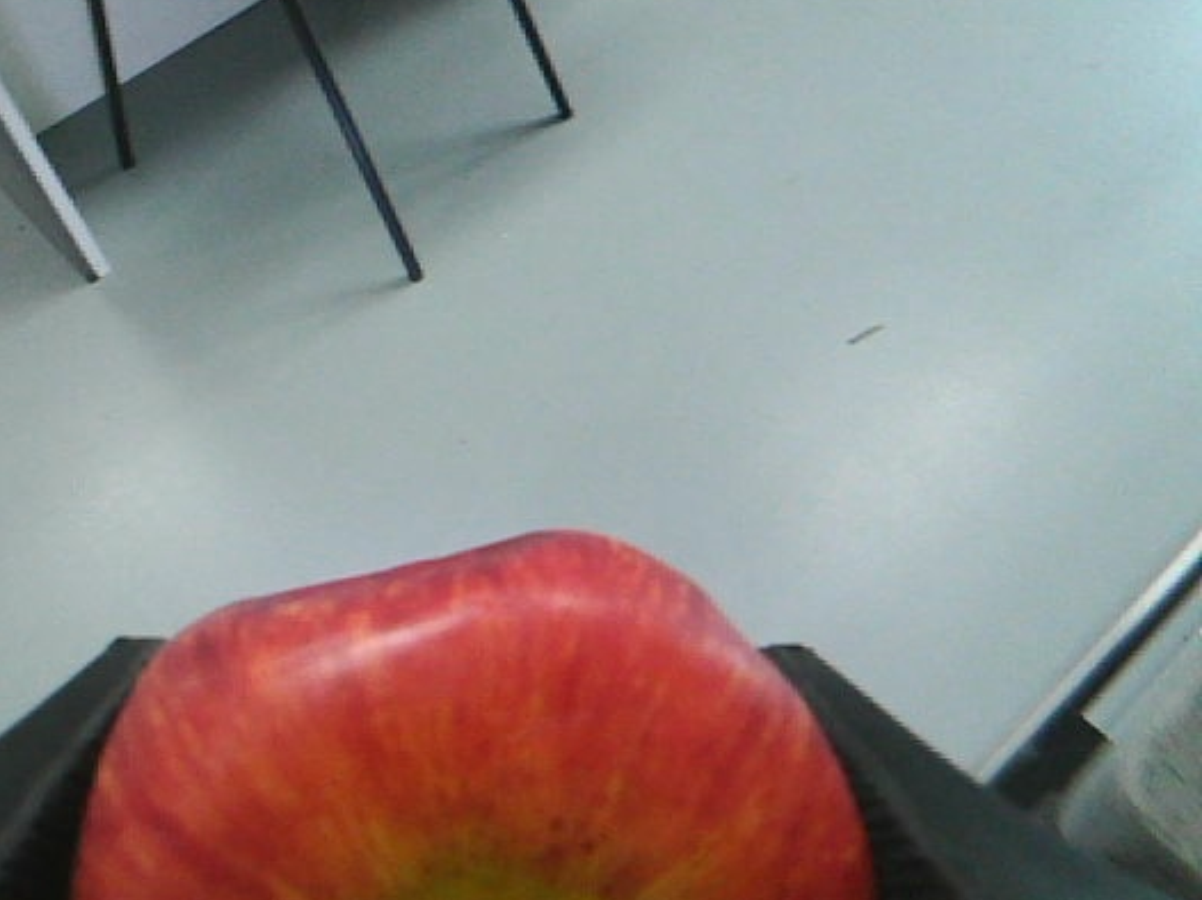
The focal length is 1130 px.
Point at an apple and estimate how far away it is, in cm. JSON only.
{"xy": [499, 784], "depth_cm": 8.2}
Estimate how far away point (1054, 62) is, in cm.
154.7
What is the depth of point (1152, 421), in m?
1.251
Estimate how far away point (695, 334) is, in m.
1.369
